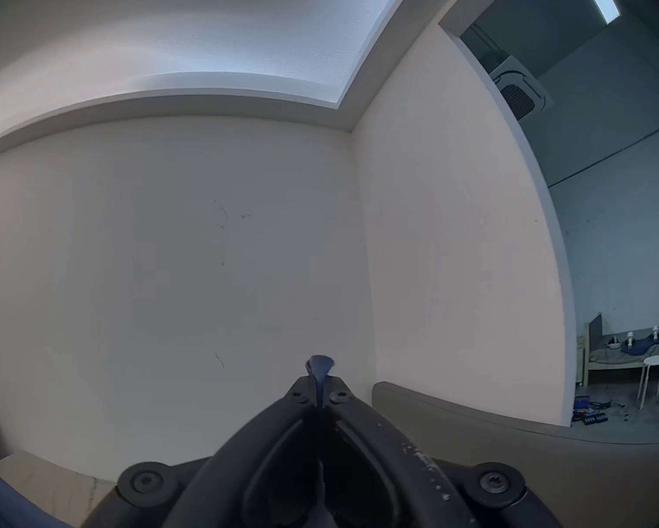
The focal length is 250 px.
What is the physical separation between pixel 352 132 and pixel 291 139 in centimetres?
38.3

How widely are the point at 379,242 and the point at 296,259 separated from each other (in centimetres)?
37.7

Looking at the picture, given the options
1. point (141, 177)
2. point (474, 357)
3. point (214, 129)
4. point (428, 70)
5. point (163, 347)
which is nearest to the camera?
point (474, 357)

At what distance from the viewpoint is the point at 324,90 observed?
1263 mm

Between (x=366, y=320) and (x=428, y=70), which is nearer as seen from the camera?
(x=428, y=70)

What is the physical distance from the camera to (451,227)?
2.272 ft

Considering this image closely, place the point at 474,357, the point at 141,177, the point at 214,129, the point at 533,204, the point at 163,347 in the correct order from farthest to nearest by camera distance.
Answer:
1. the point at 214,129
2. the point at 141,177
3. the point at 163,347
4. the point at 474,357
5. the point at 533,204

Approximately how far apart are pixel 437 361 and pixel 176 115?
65.21 inches

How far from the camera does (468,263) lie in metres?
0.627

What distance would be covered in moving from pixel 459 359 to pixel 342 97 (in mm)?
1288

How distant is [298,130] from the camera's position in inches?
48.98

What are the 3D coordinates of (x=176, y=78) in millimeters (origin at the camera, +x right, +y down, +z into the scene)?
(-858, -1067, 969)

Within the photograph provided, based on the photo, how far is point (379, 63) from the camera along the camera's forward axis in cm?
88.4

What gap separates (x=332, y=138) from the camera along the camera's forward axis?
130.6 centimetres

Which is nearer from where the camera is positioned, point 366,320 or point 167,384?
point 167,384

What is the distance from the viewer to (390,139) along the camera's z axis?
990 mm

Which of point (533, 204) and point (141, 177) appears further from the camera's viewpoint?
point (141, 177)

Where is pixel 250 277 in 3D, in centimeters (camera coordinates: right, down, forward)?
(-32.8, 5.3, 98.8)

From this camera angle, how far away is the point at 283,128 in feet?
3.993

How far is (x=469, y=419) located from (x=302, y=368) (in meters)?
0.676

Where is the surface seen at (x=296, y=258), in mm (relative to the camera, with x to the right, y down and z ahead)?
(-145, -25, 1073)

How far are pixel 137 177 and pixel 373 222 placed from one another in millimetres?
1163

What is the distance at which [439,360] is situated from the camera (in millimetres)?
709
